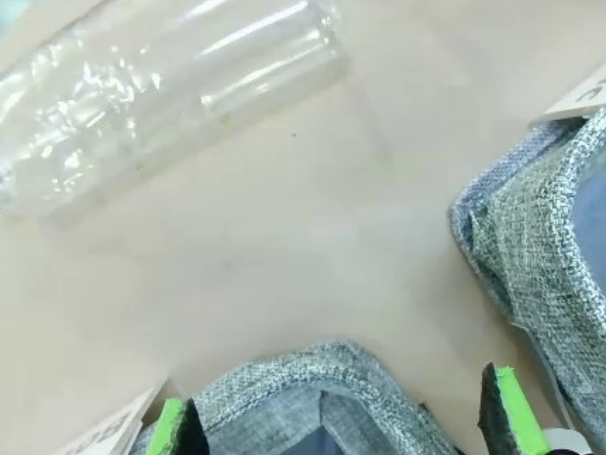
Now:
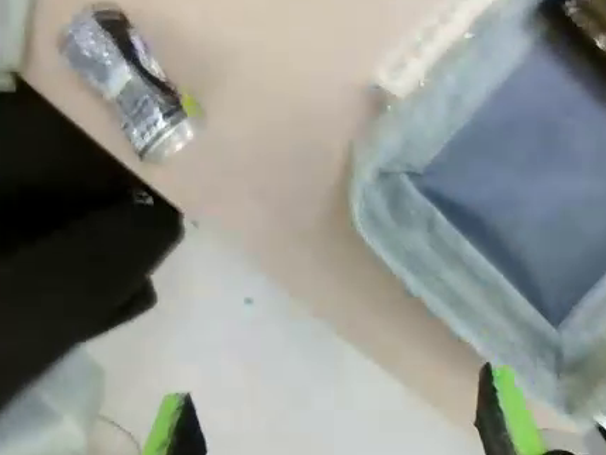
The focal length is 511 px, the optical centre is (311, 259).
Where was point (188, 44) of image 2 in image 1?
out of view
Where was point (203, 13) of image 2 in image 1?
out of view
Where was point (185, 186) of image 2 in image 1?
out of view
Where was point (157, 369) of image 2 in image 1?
out of view
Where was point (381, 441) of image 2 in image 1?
out of view
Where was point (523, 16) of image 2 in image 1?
hidden
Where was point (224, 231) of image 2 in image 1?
out of view
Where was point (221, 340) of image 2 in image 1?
out of view
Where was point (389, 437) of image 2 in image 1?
out of view
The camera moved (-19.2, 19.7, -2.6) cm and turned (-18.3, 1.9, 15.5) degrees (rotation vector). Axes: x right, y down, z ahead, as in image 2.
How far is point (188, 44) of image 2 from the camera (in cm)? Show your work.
Match in image 1: out of view, so can't triangulate
Estimated depth: about 33.6 cm
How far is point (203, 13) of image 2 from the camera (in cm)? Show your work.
Match in image 1: out of view, so can't triangulate
Estimated depth: about 32.9 cm
